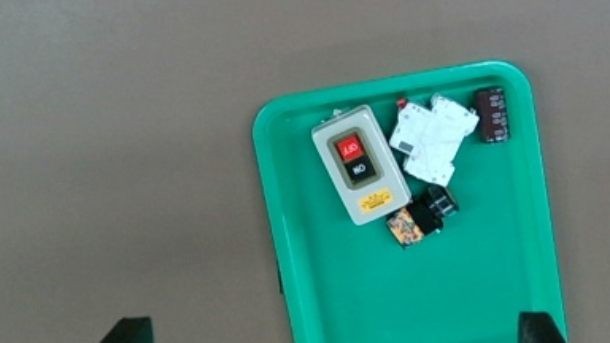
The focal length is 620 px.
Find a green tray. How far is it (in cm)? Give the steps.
Position in the image: (399, 329)
Edge pixels: (279, 264), (549, 218)
Span in pixels = √((549 - 279)² + (264 - 218)²) = 274 px
True span ≈ 26.4 cm
Depth = focal length × true span / span in pixels = 620 × 26.4 / 274 = 59.7 cm
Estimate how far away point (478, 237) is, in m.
0.616
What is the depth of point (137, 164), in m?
0.608
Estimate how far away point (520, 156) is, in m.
0.595
